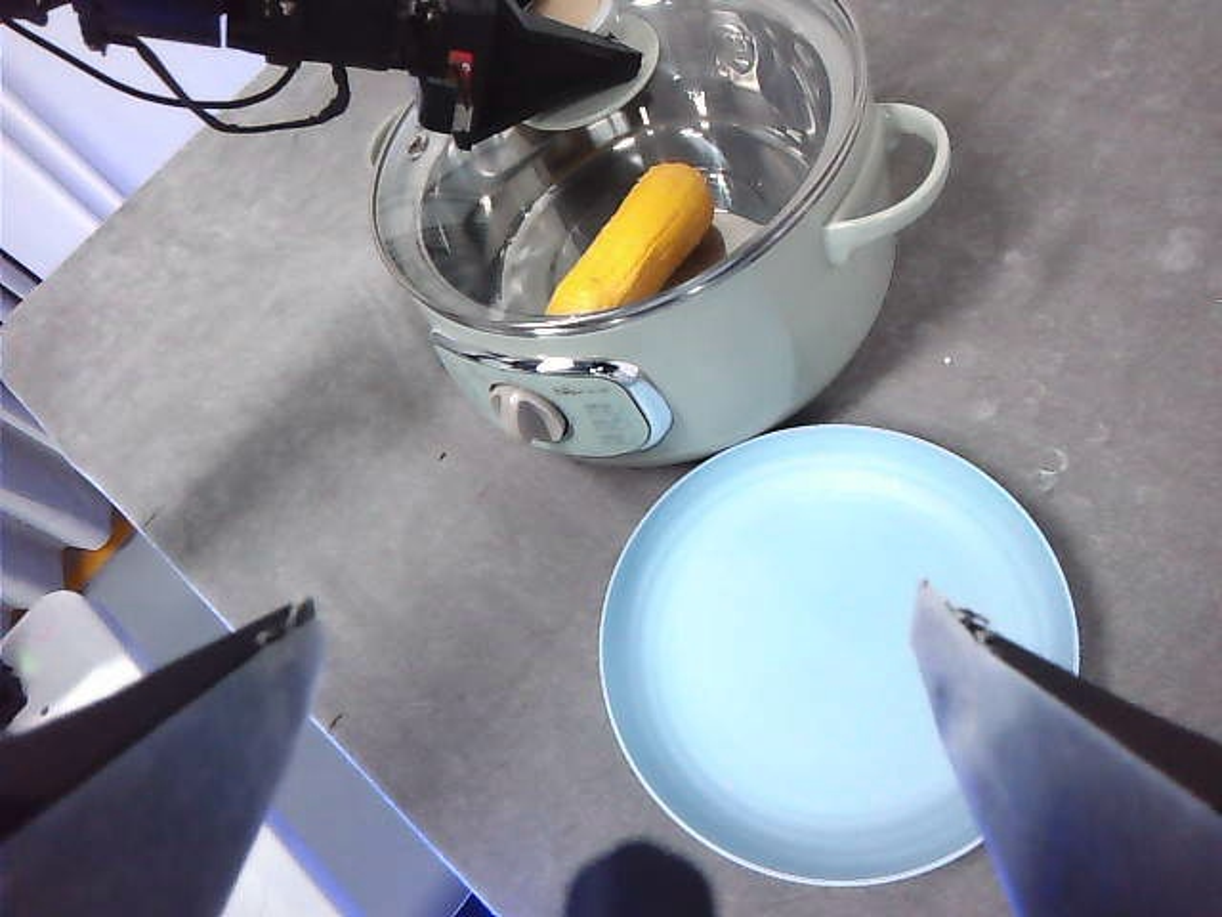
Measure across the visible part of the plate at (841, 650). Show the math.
Physical size ~ 20.0 cm
Edges: (714, 849), (942, 447)
Size in the image = sqrt((942 - 714)**2 + (849 - 447)**2) = 462 px
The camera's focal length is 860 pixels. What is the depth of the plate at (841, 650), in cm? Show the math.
Distance from the camera = focal length * physical size / size in the image = 860 * 20.0 / 462 = 37.2 cm
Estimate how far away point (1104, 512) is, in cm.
38.0
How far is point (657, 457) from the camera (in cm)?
42.3
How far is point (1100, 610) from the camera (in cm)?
36.1
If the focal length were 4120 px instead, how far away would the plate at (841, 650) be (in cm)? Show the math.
Distance from the camera = focal length * physical size / size in the image = 4120 * 20.0 / 462 = 178.4 cm
